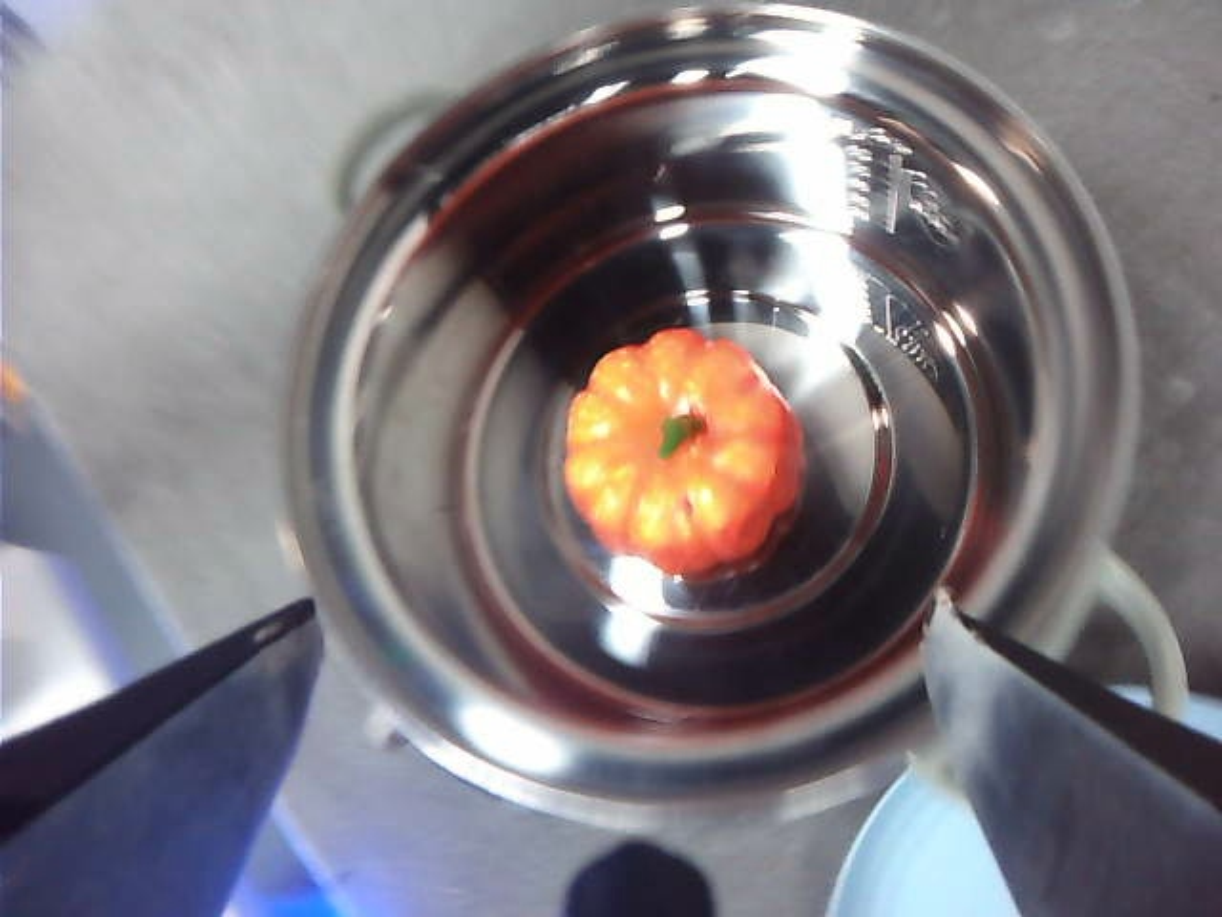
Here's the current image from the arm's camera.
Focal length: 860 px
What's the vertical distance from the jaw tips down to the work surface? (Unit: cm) I'd estimate 22.2 cm.
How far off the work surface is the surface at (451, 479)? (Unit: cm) Its height is 7.0 cm.
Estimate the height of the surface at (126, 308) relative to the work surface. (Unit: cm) It's 0.0 cm up.
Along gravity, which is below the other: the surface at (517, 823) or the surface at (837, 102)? It's the surface at (517, 823).
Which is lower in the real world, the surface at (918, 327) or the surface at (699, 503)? The surface at (918, 327) is lower.
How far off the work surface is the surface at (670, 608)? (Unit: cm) It's 2.6 cm up.
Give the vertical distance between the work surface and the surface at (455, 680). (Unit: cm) It's 13.1 cm up.
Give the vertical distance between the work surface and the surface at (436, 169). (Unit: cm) Its height is 13.5 cm.
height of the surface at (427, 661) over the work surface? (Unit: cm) Its height is 13.1 cm.
